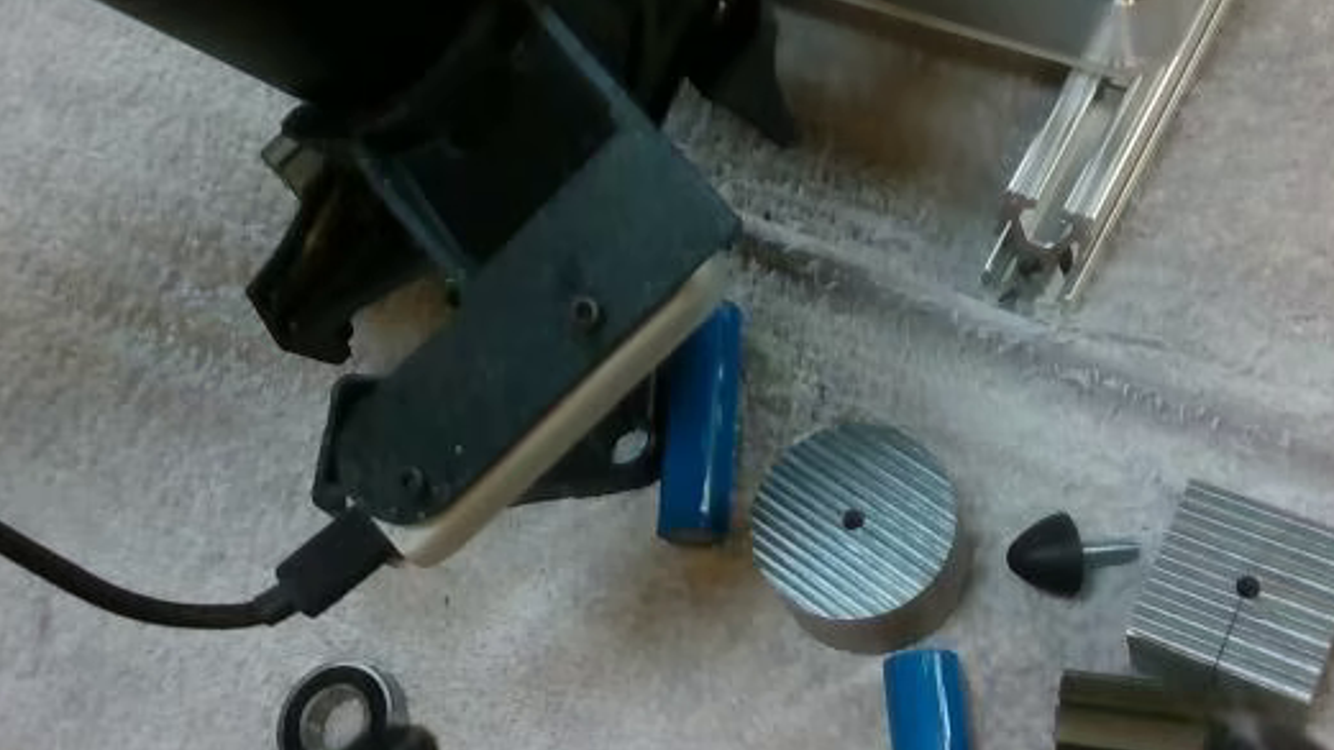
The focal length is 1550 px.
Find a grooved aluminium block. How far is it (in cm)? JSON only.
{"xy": [1245, 584], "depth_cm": 33.7}
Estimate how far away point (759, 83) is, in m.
0.386
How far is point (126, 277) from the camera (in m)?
0.478
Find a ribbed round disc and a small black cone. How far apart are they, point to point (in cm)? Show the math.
Ribbed round disc: at (853, 531), depth ~ 36.2 cm
Small black cone: at (1043, 559), depth ~ 36.4 cm
Offset across the image ~ 4.5 cm
Depth offset = 36.4 - 36.2 = 0.2 cm
Distance = sqrt(offset across the image**2 + depth offset**2) = sqrt(4.5**2 + 0.2**2) = 4.5 cm
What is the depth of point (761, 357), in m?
0.418
